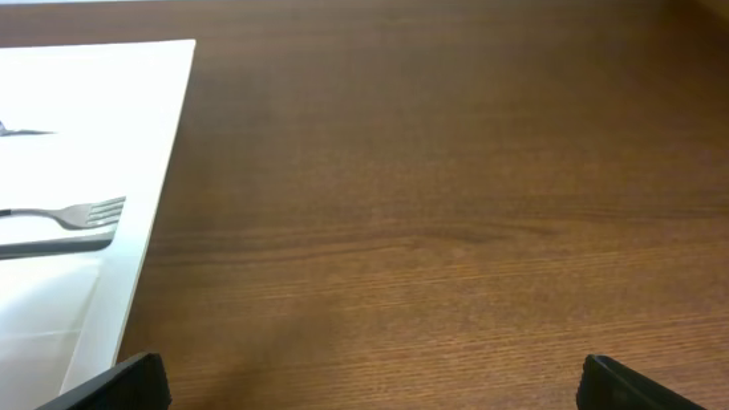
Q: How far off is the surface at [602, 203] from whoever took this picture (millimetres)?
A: Approximately 313 millimetres.
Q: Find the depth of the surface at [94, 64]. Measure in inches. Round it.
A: It's 13 inches away.
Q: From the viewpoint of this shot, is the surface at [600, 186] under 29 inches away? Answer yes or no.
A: Yes
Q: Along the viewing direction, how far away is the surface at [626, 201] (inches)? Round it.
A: Roughly 12 inches from the viewpoint.
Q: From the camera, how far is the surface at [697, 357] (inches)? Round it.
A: The camera is 9 inches from the surface at [697, 357].
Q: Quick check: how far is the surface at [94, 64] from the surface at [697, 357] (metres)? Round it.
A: Straight line: 0.46 metres.
